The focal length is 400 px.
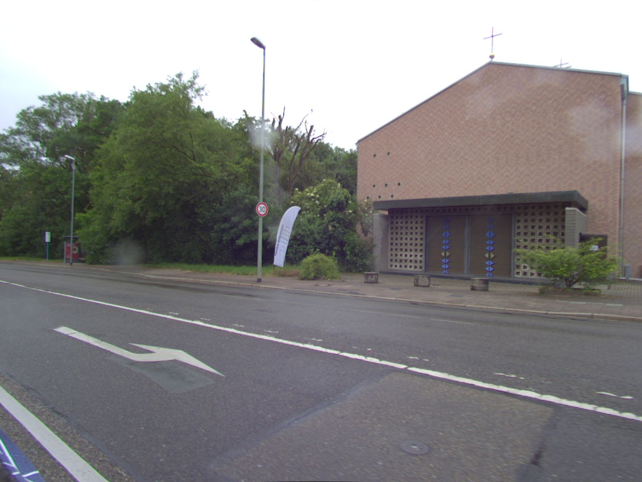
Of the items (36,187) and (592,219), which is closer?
(592,219)

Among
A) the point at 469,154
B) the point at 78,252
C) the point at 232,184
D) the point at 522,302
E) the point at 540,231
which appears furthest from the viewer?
the point at 78,252

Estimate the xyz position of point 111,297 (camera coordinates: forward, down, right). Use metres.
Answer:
(11.92, 1.65, -6.27)

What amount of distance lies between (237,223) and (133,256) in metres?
15.7

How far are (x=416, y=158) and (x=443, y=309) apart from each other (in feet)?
56.3

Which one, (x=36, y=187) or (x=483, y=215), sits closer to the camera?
(x=483, y=215)

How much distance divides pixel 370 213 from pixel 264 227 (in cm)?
689

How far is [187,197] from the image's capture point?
26884 mm

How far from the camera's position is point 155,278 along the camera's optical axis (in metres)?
22.1

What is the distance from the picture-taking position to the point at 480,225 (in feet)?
66.1

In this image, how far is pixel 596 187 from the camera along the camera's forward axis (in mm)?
20150

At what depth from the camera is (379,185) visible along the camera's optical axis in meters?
27.6

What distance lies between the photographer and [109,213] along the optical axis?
117 feet

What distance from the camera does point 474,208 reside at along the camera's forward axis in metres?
20.3

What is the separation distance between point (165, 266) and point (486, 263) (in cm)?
2219

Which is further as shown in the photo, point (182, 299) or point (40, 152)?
point (40, 152)

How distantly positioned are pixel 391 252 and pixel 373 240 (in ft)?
9.91

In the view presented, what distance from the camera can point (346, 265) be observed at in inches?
906

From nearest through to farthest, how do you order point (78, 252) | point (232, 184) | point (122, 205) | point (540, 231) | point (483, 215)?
point (540, 231)
point (483, 215)
point (232, 184)
point (122, 205)
point (78, 252)

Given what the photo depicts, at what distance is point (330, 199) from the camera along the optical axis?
78.1 feet

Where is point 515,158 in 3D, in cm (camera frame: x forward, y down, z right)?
(2242, -445, 1084)

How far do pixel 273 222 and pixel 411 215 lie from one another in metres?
8.80

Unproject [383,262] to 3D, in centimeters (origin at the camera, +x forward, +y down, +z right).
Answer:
(2259, 117, 352)
